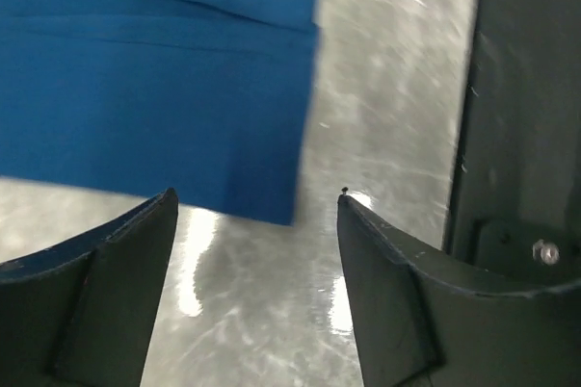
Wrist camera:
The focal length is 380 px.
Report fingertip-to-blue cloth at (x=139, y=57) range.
133 millimeters
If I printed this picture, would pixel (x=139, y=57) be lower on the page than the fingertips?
no
